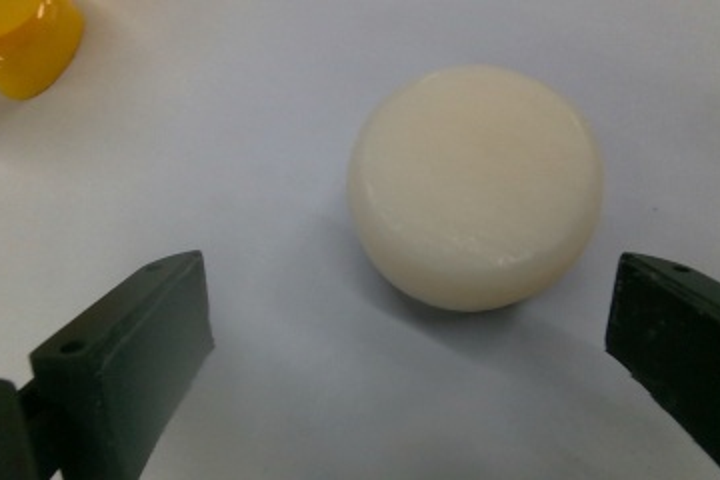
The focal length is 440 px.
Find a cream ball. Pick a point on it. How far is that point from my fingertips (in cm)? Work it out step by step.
Where the fingertips would meet: pixel (401, 265), depth: about 11.2 cm
Cream ball: pixel (475, 185), depth: about 10.4 cm
Forward = object depth - fingertip depth = 10.4 - 11.2 = -0.8 cm
Right of the fingertips: about 1.7 cm
Down from the fingertips: about -2.0 cm
Distance = sqrt(forward^2 + right^2 + down^2) = sqrt((-0.8)^2 + 1.7^2 + (-2.0)^2) = 2.7 cm
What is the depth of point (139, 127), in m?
0.167
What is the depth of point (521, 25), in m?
0.164
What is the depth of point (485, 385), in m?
0.124
